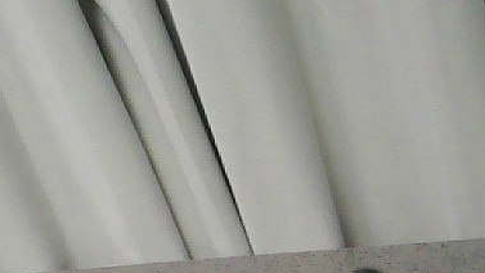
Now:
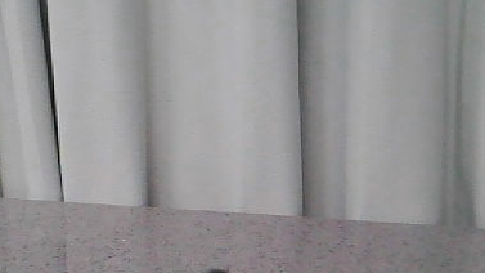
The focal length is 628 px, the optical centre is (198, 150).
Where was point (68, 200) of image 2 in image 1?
[258, 252]
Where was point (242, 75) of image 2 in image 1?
[429, 88]
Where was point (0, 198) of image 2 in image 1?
[190, 261]
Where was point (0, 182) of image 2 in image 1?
[186, 244]
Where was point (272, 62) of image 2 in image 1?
[464, 66]
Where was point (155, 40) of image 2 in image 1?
[312, 66]
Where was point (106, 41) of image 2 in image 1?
[260, 86]
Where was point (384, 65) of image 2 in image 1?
out of view
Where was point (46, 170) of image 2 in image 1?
[229, 226]
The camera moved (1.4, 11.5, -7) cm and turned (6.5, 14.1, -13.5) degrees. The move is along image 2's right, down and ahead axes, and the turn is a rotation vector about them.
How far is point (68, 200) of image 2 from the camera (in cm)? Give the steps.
Same point in image 1: (258, 252)
Lens distortion: small
Without the rotation = (258, 252) rotated by (-6.5, -14.1, 13.5) degrees = (68, 321)
Parallax in y = 321 - 200 = 121 px
Pixels from centre = 321 - 150 = 171 px
Depth = (focal length × move down - pixels from centre × move ahead) / parallax = (628 × 11.5 - 171 × (-7)) / 121 = (7222 - (-1197)) / 121 = 8419 / 121 = 69.6 cm
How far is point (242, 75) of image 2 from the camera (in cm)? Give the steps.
Same point in image 1: (429, 88)
Lens distortion: small
Without the rotation = (429, 88) rotated by (-6.5, -14.1, 13.5) degrees = (265, 195)
Parallax in y = 195 - 75 = 120 px
Pixels from centre = 195 - 150 = 45 px
Depth = (focal length × move down - pixels from centre × move ahead) / parallax = (628 × 11.5 - 45 × (-7)) / 120 = (7222 - (-315)) / 120 = 7537 / 120 = 62.8 cm
